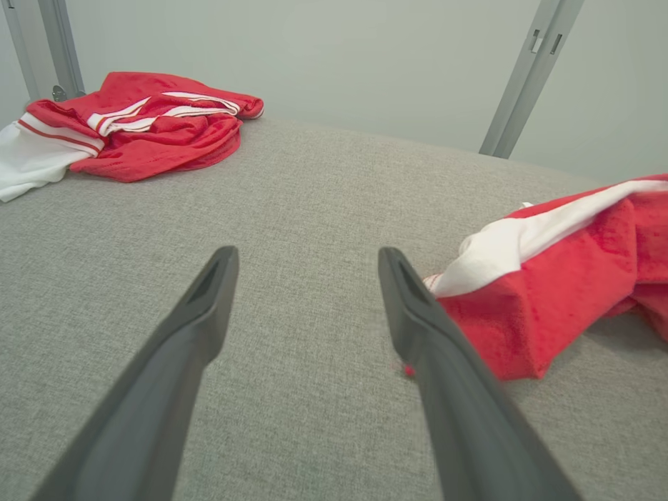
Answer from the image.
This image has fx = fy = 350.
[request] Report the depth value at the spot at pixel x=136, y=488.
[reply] 51 mm from the camera.
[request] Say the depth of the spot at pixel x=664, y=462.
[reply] Roughly 187 mm.
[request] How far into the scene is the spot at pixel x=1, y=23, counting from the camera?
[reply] 559 mm from the camera.
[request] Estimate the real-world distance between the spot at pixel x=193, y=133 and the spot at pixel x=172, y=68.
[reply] That's roughly 539 mm.
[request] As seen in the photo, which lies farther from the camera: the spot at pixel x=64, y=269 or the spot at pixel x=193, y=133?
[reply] The spot at pixel x=193, y=133 lies farther out.
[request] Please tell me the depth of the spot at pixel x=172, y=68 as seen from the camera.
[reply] Its depth is about 732 mm.
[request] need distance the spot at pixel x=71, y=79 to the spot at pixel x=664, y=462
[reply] They're about 1105 mm apart.
